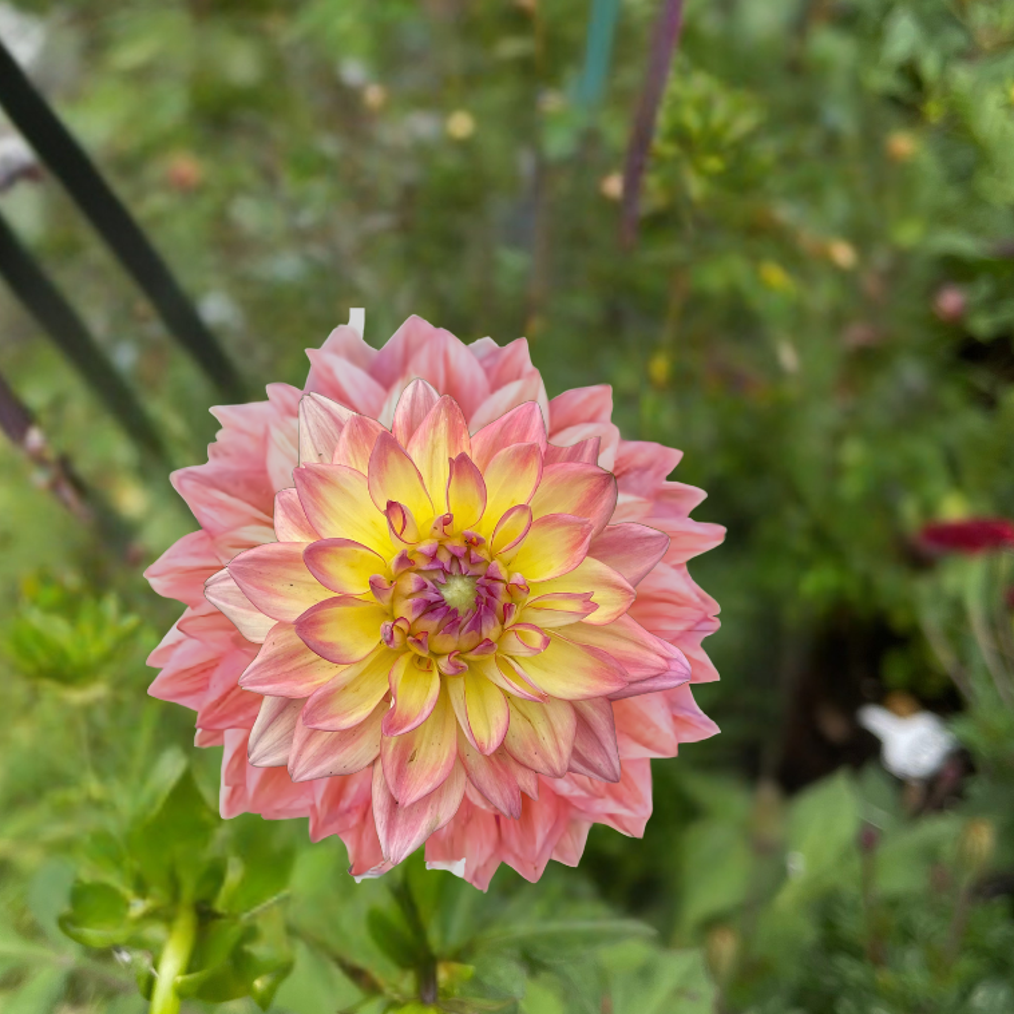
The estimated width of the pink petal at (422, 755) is 14 mm.
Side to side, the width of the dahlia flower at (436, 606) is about 114 mm.
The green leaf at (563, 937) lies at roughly 301 mm from the camera.
